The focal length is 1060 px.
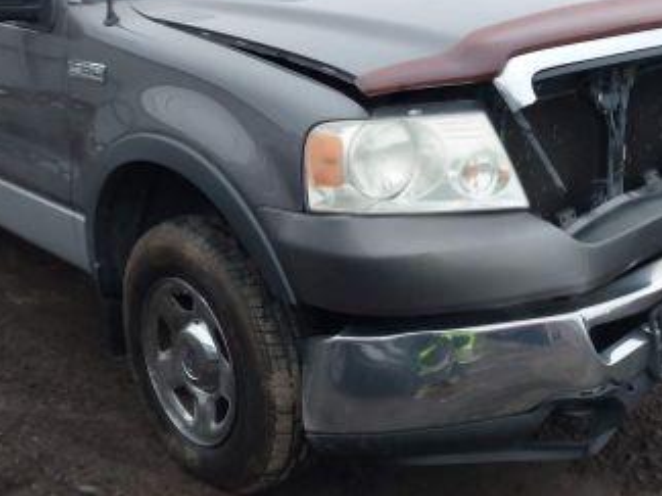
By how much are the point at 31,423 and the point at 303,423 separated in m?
1.30

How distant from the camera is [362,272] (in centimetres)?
244

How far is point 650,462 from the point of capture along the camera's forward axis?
11.0 ft

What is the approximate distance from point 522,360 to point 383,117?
654 mm

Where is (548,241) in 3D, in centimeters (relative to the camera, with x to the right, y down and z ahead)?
(51, -2, 252)

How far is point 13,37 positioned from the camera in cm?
359

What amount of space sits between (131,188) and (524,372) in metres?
1.38

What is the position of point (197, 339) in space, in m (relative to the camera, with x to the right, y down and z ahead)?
(-0.38, 0.26, 2.97)

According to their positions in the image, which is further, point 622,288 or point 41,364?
point 41,364

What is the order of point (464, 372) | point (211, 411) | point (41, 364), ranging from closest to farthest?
point (464, 372), point (211, 411), point (41, 364)

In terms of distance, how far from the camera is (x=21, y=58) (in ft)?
11.7

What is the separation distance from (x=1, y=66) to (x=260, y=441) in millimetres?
1764

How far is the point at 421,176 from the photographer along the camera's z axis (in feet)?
8.22

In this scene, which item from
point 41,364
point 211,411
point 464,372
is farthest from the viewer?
point 41,364

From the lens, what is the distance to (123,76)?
3.08 metres

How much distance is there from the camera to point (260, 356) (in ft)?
8.95

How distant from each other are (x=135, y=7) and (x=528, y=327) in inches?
63.6

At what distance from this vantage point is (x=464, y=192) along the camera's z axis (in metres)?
2.52

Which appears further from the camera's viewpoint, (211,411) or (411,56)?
(211,411)

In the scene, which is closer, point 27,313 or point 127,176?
point 127,176

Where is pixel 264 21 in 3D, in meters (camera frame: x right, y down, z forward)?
(-0.18, -0.63, 2.92)

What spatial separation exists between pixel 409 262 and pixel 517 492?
3.68ft

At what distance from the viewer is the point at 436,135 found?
8.24ft
